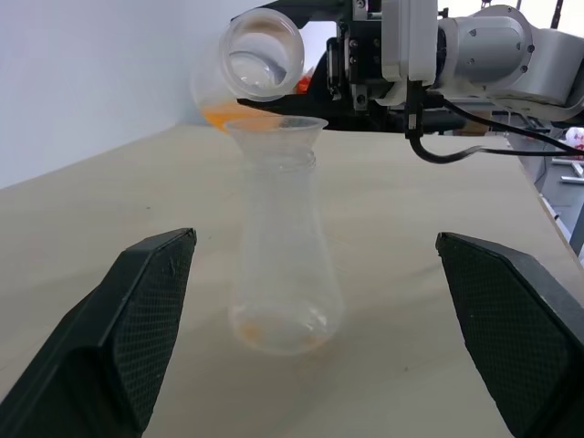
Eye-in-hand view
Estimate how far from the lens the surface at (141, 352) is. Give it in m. That's 0.067 meters.
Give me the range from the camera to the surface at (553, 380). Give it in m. 0.060 meters, roughly.
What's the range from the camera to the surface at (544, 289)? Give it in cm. Close to 6.6 centimeters.
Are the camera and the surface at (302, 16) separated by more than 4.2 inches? yes
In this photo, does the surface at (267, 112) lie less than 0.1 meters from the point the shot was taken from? no
